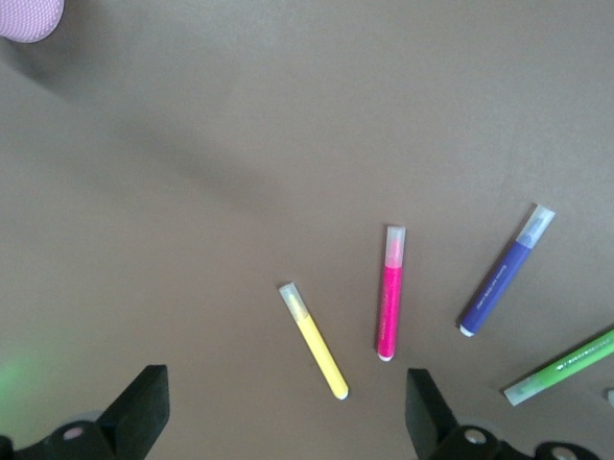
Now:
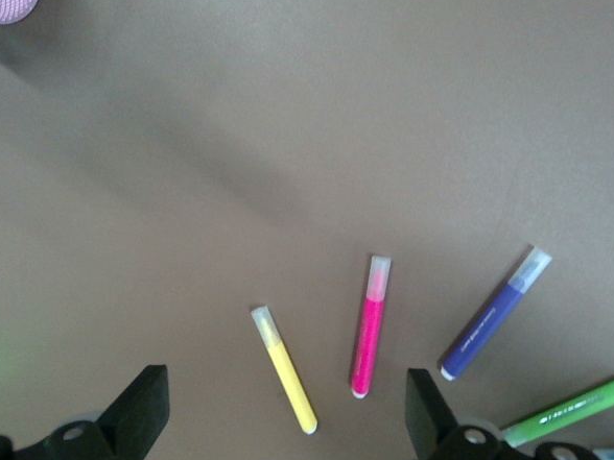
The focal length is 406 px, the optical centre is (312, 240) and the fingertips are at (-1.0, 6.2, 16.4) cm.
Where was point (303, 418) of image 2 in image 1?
[335, 385]
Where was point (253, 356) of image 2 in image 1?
[283, 330]
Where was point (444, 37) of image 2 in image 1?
[438, 16]
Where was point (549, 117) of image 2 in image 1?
[542, 82]
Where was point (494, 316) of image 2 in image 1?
[505, 272]
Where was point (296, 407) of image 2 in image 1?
[327, 375]
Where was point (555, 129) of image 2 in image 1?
[548, 93]
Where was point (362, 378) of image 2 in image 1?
[387, 342]
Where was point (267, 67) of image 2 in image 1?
[277, 59]
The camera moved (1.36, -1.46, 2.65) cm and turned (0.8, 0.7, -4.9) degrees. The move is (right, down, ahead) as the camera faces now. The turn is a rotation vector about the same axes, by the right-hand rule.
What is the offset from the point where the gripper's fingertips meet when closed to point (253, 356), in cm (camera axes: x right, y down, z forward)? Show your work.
In image 1: (283, 330)
Lens distortion: small
With the camera's turn undone = (283, 330) rotated by (-0.8, -0.7, 4.9) degrees = (270, 333)
Parallax in y = 333 - 356 = -23 px
Pixels from centre = 333 - 240 = 93 px
Depth = (focal length · move down - pixels from centre · move ahead) / parallax = (406 · (-1.46) - 93 · 2.65) / (-23) = (-592.76 - 246.45) / (-23) = -839.21 / (-23) = 36.5 cm
Right of the camera = (x - centre x) · depth / focal length = (253 - 312) · 36.5 / 406 = -5.3 cm
Down from the camera = (y - centre y) · depth / focal length = (356 - 240) · 36.5 / 406 = 10.4 cm
Offset = (right, down, depth) - fingertips = (-5.3, 10.4, 36.5) - (-1.0, 6.2, 16.4) = (-4.3, 4.2, 20.1) cm
If I closed now, would that point be between the fingertips? no
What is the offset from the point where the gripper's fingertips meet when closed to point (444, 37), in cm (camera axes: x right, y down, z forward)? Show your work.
In image 1: (438, 16)
Lens distortion: small
With the camera's turn undone = (438, 16) rotated by (-0.8, -0.7, 4.9) degrees = (450, 35)
Parallax in x = 450 - 444 = 6 px, too small to triangulate
Depth ≈ 28.3 cm
Right of the camera ≈ 9.3 cm
Down from the camera ≈ -14.3 cm
Offset = (right, down, depth) - fingertips = (9.3, -14.3, 28.3) - (-1.0, 6.2, 16.4) = (10.3, -20.5, 11.9) cm
If I closed now, would that point be between the fingertips? no
